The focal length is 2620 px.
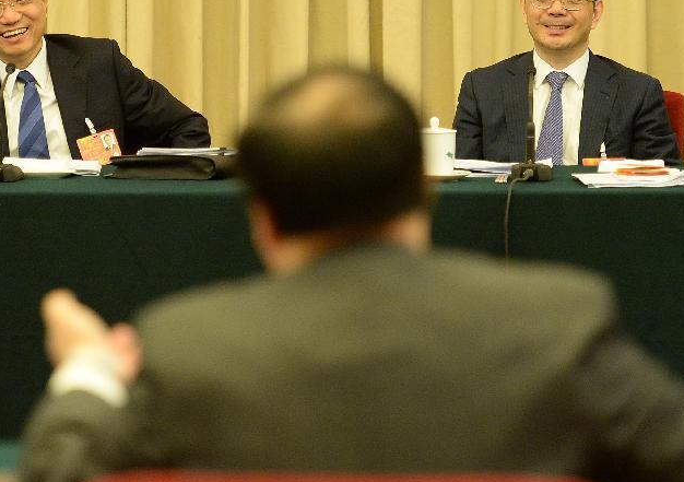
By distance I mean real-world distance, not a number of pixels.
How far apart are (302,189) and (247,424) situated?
200mm

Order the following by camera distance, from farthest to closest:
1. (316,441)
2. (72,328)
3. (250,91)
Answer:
(250,91) → (72,328) → (316,441)

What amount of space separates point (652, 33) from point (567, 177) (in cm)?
462

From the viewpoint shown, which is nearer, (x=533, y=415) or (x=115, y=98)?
(x=533, y=415)

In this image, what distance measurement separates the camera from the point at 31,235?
5.26 m

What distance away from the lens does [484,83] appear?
25.9ft

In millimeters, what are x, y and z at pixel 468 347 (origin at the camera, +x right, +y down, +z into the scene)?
(91, 76, 1885)

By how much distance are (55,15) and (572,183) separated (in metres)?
4.94

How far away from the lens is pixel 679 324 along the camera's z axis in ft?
17.0

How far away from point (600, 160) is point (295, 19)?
150 inches

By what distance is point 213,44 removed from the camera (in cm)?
1048

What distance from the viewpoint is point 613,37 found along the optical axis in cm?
1026

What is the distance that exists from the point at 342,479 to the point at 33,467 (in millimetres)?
396

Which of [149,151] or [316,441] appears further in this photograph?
[149,151]

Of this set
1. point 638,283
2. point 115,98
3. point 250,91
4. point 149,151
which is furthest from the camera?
point 250,91

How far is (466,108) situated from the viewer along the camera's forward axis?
7.90 metres

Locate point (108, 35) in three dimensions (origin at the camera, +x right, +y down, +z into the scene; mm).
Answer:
(-918, -808, 10281)

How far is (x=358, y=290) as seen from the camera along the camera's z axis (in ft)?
6.30

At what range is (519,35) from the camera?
10.3 meters

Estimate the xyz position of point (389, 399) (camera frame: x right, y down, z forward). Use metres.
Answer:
(0.03, 0.11, 1.85)

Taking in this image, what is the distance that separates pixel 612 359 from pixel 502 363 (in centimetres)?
12

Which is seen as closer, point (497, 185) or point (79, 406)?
point (79, 406)

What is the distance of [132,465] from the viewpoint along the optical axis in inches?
79.4
